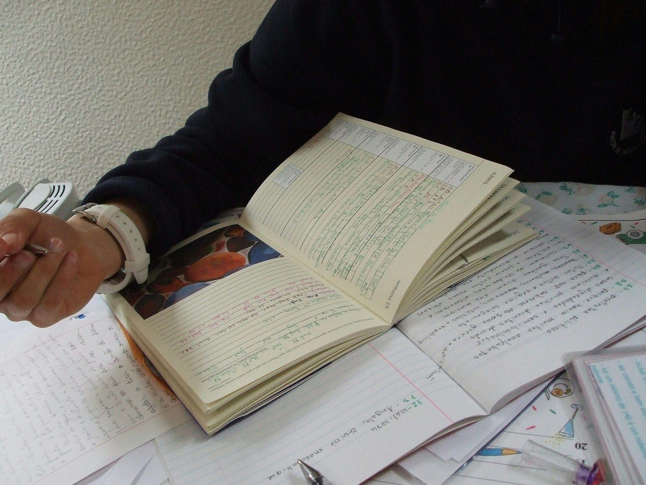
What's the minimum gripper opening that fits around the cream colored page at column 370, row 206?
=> 117 mm
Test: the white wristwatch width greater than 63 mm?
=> no
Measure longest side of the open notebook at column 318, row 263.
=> 220 mm
